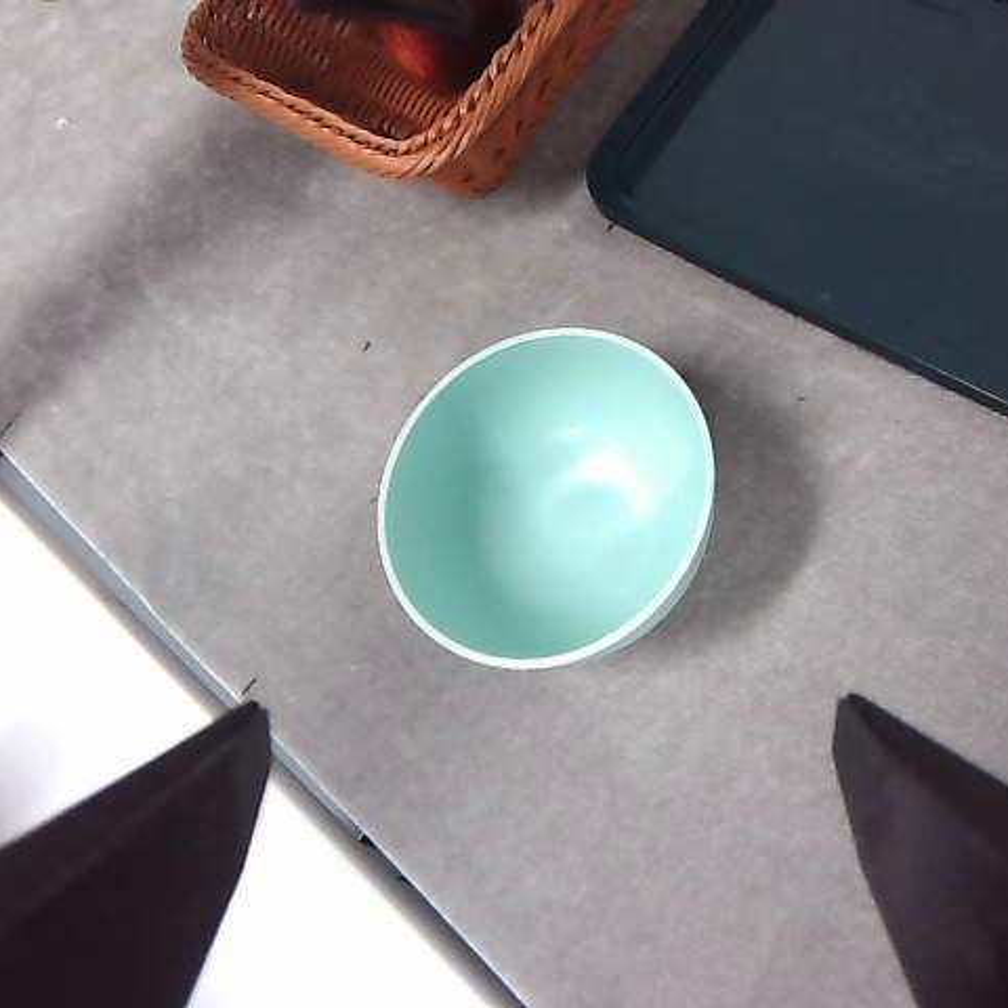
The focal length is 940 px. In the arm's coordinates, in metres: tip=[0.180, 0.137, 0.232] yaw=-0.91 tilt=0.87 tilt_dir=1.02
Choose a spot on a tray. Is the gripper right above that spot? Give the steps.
Tray: at (956, 190)
Going straight down, the gripper lands at: (797, 854)
Offset right in the image ≈ 0.081 m
Offset up in the image ≈ 0.232 m
Image right, in the arm's axes = (cos(yaw), sin(yaw)) = (cos(-0.91), sin(-0.91)) = (0.614, -0.790)
Image up, in the arm's axes = (-sin(yaw), cos(yaw)) = (0.790, 0.614)
Move = offset right * image right + offset up * image up = 0.081 * (0.614, -0.790) + 0.232 * (0.790, 0.614) = (0.233, 0.078) m
Goal = tip + move = (0.180, 0.137) + (0.233, 0.078) = (0.413, 0.215) m
Length of the move = sqrt(0.233^2 + 0.078^2) = 0.246 m
Lined up (within 0.02 m)? 0.246 >= 0.02, so no
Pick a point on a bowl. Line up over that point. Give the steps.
Bowl: at (547, 494)
Going straight down, the gripper lands at: (797, 854)
Offset right in the image ≈ -0.081 m
Offset up in the image ≈ 0.132 m
Image right, in the arm's axes = (cos(yaw), sin(yaw)) = (cos(-0.91), sin(-0.91)) = (0.614, -0.790)
Image up, in the arm's axes = (-sin(yaw), cos(yaw)) = (0.790, 0.614)
Move = offset right * image right + offset up * image up = -0.081 * (0.614, -0.790) + 0.132 * (0.790, 0.614) = (0.055, 0.145) m
Goal = tip + move = (0.180, 0.137) + (0.055, 0.145) = (0.235, 0.282) m
Length of the move = sqrt(0.055^2 + 0.145^2) = 0.155 m
Already lined up (within 0.02 m)? 0.155 >= 0.02, so no
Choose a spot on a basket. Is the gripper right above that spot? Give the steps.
Basket: at (391, 72)
Going straight down, the gripper lands at: (797, 854)
Offset right in the image ≈ -0.161 m
Offset up in the image ≈ 0.370 m
Image right, in the arm's axes = (cos(yaw), sin(yaw)) = (cos(-0.91), sin(-0.91)) = (0.614, -0.790)
Image up, in the arm's axes = (-sin(yaw), cos(yaw)) = (0.790, 0.614)
Move = offset right * image right + offset up * image up = -0.161 * (0.614, -0.790) + 0.370 * (0.790, 0.614) = (0.193, 0.354) m
Goal = tip + move = (0.180, 0.137) + (0.193, 0.354) = (0.373, 0.491) m
Length of the move = sqrt(0.193^2 + 0.354^2) = 0.403 m
Lined up (within 0.02 m)? 0.403 >= 0.02, so no
